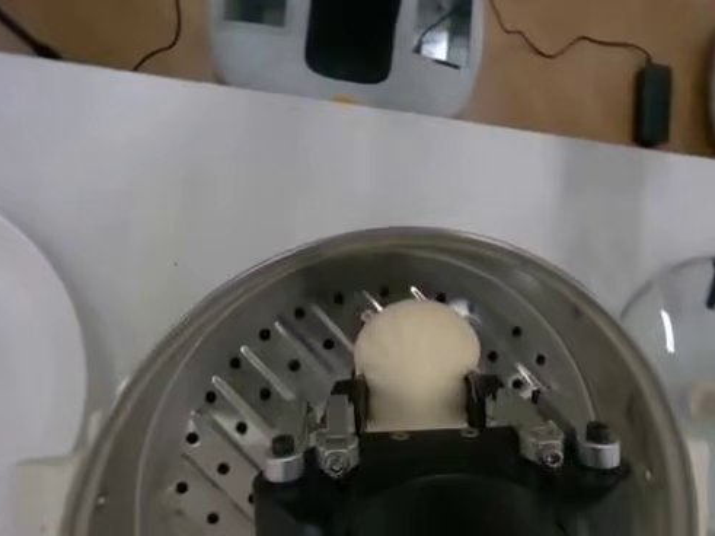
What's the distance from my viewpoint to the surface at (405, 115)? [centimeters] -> About 43.5 cm.
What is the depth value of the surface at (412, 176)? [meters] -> About 0.438 m.
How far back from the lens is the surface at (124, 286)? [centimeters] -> About 41.0 cm.
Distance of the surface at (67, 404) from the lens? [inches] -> About 15.3 in.
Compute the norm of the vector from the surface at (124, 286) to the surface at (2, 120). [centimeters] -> About 15.7 cm.
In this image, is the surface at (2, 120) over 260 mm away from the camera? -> Yes.
